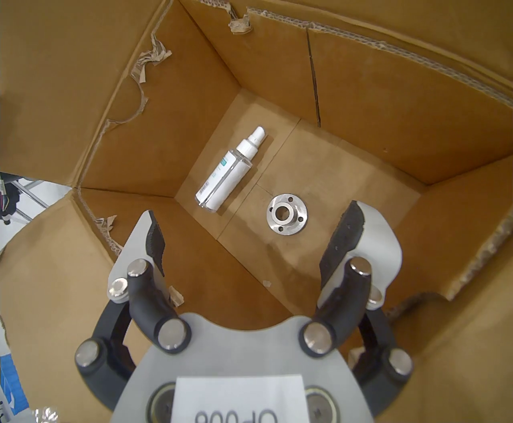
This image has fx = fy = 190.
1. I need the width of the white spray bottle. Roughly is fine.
4 centimetres
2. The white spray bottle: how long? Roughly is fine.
14 centimetres
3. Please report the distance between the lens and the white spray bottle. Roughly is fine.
26 centimetres
